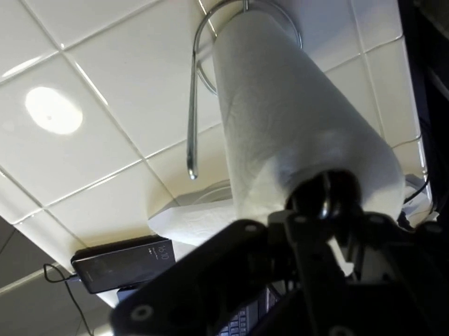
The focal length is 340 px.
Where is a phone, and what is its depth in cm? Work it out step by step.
Pixel: (126, 263)
Endpoints: (77, 275), (174, 255)
Apparent span = √((174 − 77)² + (275 − 255)²) = 99 px
Real span ≈ 14.6 cm
Distance = focal length × real span / apparent span = 340 × 14.6 / 99 = 50.1 cm
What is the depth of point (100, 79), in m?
0.386
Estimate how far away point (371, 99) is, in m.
0.451
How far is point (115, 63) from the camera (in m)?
0.379
